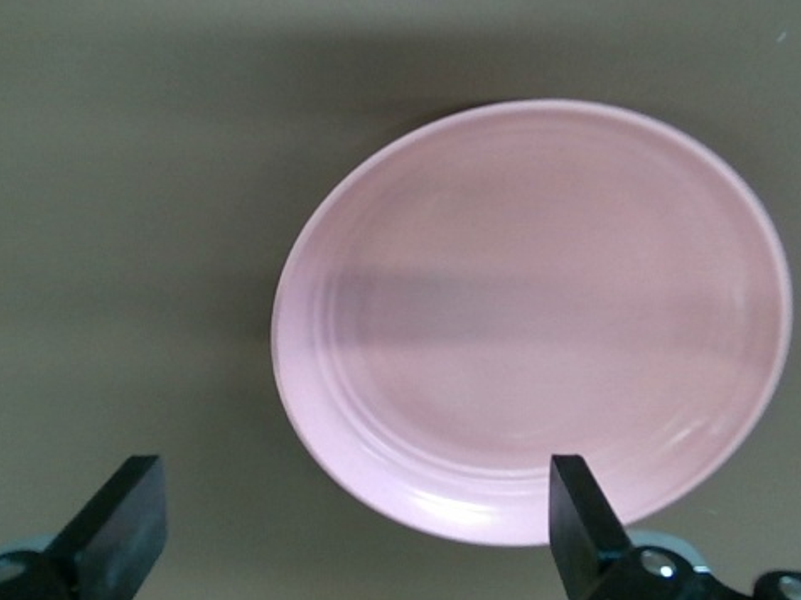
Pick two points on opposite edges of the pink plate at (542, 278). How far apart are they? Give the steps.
True span ~ 19.5 cm
Opposite edges: (279, 382), (785, 258)
Span in pixels = sqrt((785 - 279)**2 + (382 - 258)**2) = 521 px
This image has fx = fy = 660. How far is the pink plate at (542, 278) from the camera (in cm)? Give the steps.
Depth = focal length * true span / span in pixels = 660 * 19.5 / 521 = 24.7 cm
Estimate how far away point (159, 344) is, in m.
0.285
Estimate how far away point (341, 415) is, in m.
0.281
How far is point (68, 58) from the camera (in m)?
0.240
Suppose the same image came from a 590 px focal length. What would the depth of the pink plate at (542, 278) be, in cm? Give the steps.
Depth = focal length * true span / span in pixels = 590 * 19.5 / 521 = 22.1 cm
